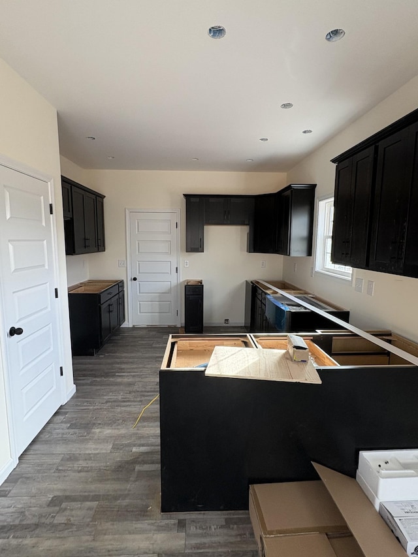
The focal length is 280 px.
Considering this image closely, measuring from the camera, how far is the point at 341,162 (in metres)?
2.48

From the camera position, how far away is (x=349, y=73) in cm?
203

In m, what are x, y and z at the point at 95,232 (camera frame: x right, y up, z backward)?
(-1.86, 0.74, -4.58)

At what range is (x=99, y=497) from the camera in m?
1.83

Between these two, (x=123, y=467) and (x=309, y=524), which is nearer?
(x=309, y=524)

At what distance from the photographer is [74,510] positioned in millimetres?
1736

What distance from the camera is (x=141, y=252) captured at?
17.2ft

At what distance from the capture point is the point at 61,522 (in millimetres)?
1667

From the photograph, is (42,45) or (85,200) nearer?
(42,45)

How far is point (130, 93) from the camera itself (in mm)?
2330

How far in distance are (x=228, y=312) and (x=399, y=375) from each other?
3.88 meters

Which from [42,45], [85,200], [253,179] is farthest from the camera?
[253,179]

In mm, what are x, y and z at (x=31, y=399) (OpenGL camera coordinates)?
(-1465, -1000, -2314)

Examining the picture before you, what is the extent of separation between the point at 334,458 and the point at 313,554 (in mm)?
490

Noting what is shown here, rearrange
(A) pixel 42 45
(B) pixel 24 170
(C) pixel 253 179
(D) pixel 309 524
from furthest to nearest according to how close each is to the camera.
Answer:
(C) pixel 253 179
(B) pixel 24 170
(A) pixel 42 45
(D) pixel 309 524

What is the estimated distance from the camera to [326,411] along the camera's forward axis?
1.65 meters

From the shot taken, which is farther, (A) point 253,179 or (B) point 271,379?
(A) point 253,179

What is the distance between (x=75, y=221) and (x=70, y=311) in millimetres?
1280

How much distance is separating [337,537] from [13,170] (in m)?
3.05

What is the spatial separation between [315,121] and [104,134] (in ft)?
7.68

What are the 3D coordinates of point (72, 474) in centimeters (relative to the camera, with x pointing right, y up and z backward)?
(-98, -140, -201)

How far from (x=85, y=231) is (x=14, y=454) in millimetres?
2941

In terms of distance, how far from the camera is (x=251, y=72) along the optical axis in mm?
2035
